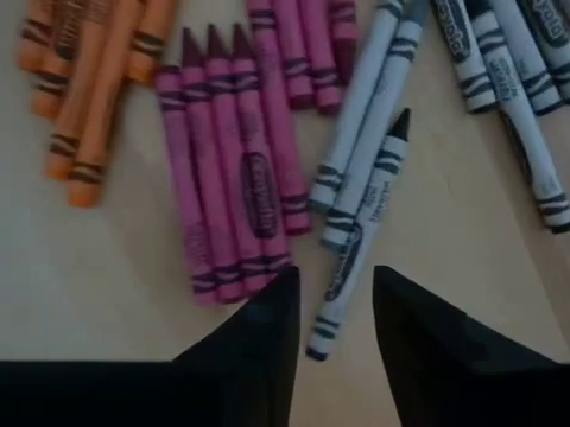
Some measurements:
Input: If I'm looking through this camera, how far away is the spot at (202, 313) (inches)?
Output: Depth: 5.5 in.
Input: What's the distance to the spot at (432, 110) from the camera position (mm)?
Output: Somewhere near 135 mm.
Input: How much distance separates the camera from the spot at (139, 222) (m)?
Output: I'd estimate 0.137 m.
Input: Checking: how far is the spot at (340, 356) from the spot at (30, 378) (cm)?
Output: 12.0 cm
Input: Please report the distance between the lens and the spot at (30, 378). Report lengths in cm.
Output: 3.7 cm from the camera.
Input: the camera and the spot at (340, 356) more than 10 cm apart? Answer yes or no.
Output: Yes.
